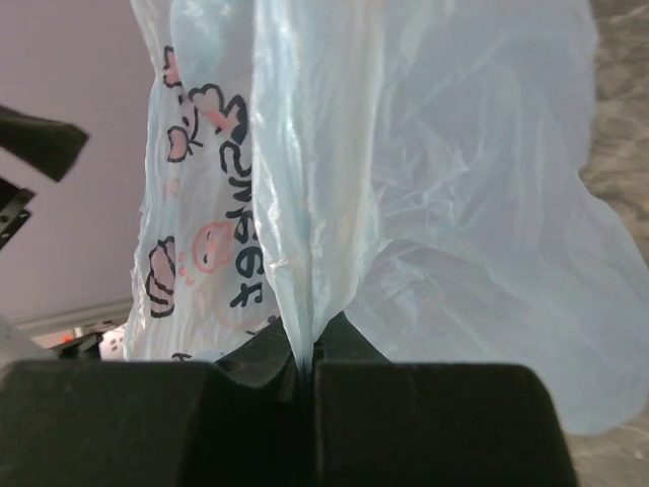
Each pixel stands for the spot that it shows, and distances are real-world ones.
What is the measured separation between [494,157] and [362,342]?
216mm

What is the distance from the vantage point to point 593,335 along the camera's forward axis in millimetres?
262

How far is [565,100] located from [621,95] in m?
0.03

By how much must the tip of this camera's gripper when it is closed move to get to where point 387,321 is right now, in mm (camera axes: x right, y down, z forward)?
(42, 34, 116)

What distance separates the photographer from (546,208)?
10.55 inches

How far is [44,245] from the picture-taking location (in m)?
0.69

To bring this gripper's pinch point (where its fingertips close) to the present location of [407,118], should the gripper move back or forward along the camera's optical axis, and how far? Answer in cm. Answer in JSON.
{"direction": "forward", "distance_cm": 10.8}

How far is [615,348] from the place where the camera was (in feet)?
0.84

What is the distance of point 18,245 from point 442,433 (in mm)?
846

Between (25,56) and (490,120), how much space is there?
62.2 centimetres

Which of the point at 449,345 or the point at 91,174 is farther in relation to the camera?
the point at 91,174

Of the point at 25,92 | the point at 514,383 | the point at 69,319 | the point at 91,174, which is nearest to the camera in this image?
the point at 514,383

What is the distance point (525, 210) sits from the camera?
0.27 m

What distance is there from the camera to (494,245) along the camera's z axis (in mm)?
270

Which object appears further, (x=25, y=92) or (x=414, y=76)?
(x=25, y=92)

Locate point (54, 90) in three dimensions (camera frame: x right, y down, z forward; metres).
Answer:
(-0.408, -0.221, 0.579)

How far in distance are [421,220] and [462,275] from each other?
49 mm

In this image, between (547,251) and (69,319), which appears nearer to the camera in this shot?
(547,251)

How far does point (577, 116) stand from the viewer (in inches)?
10.12

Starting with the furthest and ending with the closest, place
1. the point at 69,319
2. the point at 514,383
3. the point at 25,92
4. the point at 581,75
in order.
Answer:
the point at 69,319 → the point at 25,92 → the point at 581,75 → the point at 514,383

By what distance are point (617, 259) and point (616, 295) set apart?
0.02 meters

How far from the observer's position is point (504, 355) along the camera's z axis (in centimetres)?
27.5

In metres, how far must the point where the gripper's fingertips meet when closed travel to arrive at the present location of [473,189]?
0.16

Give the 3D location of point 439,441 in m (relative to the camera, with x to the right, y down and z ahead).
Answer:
(0.008, 0.015, 0.030)

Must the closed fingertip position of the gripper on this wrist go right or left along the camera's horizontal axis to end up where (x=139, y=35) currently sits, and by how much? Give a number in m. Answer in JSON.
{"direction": "left", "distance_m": 0.283}

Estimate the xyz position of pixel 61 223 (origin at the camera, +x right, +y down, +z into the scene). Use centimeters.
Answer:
(-47.2, -3.1, 68.8)

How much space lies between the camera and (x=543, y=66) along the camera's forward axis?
0.848 feet
